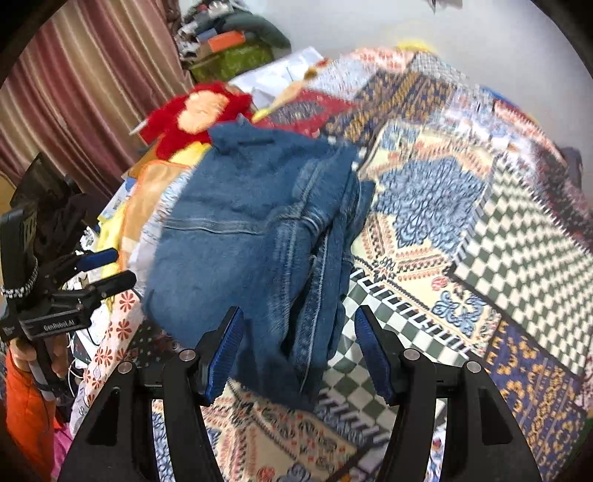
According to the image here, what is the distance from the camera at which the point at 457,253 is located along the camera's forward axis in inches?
6.80

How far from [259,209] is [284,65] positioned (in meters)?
0.832

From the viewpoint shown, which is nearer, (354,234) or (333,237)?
(333,237)

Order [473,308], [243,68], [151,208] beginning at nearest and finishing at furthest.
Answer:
[473,308] → [151,208] → [243,68]

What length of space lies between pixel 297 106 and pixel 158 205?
0.326 meters

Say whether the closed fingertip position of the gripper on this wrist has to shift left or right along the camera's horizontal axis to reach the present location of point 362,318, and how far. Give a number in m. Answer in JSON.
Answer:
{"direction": "right", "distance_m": 0.029}

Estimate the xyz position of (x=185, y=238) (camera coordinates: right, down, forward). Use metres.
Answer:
(-0.109, -0.011, 0.201)

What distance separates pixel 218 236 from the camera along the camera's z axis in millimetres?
187

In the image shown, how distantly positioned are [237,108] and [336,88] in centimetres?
25.3

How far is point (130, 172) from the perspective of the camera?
1.832 feet

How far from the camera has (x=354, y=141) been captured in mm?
302

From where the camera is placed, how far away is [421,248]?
18.6 cm

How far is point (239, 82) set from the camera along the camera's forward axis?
0.603 meters

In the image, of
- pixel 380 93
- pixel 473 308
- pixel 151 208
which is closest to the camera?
pixel 473 308

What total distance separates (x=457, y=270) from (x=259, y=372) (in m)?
0.182

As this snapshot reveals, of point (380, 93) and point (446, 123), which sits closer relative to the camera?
point (446, 123)

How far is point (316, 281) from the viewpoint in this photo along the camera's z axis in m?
0.149

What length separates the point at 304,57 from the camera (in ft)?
2.099

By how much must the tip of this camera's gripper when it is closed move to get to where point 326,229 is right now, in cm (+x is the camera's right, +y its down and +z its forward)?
(1.9, -5.1, 3.0)

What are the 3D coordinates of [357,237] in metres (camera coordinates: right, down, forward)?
(0.055, -0.011, 0.207)

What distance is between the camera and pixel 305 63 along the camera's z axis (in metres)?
0.638

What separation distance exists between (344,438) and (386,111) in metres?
0.436

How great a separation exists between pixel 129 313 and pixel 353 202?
0.355 m

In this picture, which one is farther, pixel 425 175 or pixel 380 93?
pixel 380 93

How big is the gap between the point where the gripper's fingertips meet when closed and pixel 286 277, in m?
0.023

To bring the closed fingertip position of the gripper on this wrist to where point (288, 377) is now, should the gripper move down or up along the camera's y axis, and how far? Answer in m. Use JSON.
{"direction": "down", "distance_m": 0.042}

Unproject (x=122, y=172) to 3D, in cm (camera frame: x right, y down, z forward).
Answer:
(-116.9, -51.7, 111.7)
